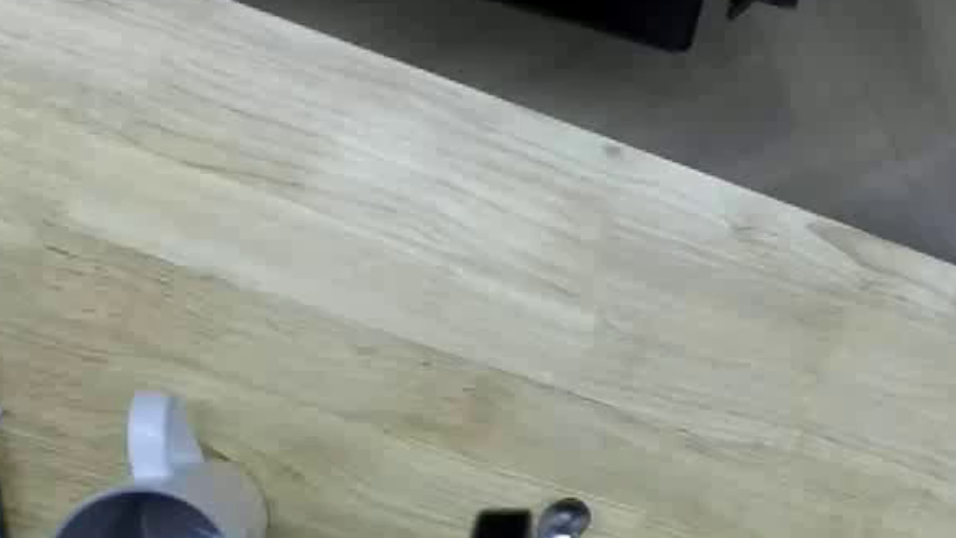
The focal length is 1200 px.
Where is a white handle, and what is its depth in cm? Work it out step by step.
Pixel: (163, 437)
Endpoints: (148, 390), (169, 476)
Span in pixels = √((169 − 148)² + (476 − 390)²) = 89 px
Physical span ≈ 4.1 cm
Depth = focal length × physical span ÷ span in pixels = 1200 × 4.1 ÷ 89 = 55.3 cm
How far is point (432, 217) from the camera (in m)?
0.644
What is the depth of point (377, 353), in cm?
65.1
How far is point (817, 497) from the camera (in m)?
0.695
